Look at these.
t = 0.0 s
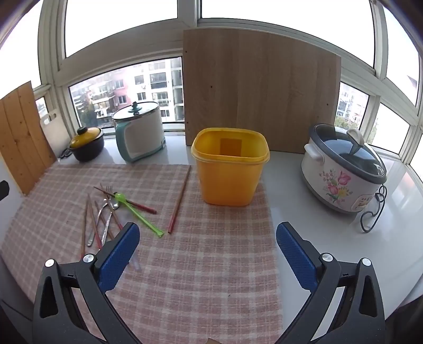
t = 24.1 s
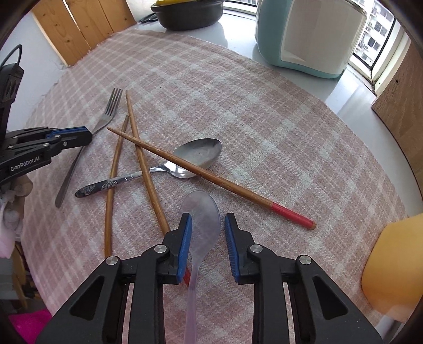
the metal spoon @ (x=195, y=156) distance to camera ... 13.7 centimeters
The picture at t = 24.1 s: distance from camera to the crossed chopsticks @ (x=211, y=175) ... 12.8 centimeters
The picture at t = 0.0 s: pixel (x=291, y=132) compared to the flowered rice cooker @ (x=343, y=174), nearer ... the flowered rice cooker @ (x=343, y=174)
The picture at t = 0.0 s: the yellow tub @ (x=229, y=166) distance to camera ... 27.6 centimeters
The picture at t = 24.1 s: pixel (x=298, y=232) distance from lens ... 11.7 centimeters
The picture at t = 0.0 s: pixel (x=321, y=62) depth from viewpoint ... 34.2 centimeters
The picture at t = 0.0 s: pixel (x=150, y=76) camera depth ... 53.2 centimeters
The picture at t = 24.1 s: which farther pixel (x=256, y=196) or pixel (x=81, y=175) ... pixel (x=81, y=175)
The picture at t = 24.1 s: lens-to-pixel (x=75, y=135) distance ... 13.4 centimeters
